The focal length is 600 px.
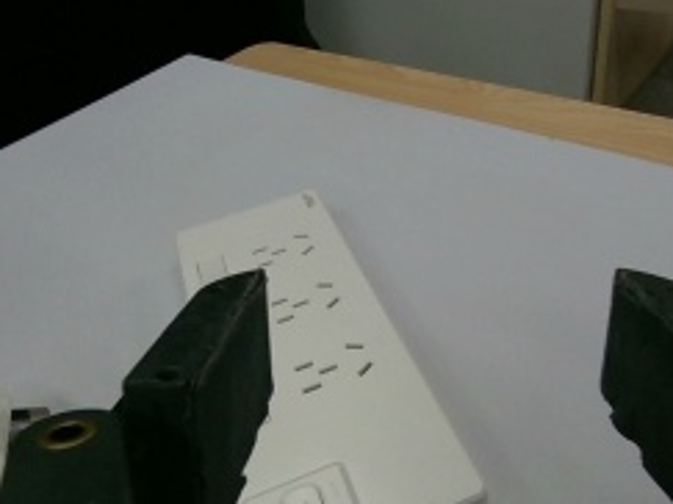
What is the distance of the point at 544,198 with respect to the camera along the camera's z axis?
0.35 meters

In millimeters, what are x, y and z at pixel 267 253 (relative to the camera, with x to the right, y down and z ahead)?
(-35, 1, 319)

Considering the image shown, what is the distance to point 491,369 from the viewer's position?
0.27m

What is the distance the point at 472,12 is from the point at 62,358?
1.43 metres

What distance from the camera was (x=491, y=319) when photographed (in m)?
0.29

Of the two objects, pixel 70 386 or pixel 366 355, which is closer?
pixel 366 355

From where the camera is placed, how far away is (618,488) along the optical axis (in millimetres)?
212

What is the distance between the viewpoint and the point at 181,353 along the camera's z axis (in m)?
0.08

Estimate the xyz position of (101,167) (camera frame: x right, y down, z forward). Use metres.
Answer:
(-0.180, -0.065, 0.481)

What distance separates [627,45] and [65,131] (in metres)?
1.40

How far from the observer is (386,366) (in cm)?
24.5

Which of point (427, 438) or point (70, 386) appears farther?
point (70, 386)

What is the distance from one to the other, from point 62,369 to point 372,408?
0.17 metres

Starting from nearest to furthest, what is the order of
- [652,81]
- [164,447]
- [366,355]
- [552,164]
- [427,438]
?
[164,447]
[427,438]
[366,355]
[552,164]
[652,81]

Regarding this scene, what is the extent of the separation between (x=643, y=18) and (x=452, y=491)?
1.65m

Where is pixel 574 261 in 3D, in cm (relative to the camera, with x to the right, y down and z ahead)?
(12.6, 0.5, 30.8)

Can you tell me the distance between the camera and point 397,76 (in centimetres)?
56.7

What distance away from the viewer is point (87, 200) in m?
0.45

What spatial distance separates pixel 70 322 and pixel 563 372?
0.859 ft

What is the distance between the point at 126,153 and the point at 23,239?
10.8 centimetres

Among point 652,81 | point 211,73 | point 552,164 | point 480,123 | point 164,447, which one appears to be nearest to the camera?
point 164,447

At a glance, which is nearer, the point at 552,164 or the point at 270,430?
the point at 270,430

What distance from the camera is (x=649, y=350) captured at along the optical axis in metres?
0.08
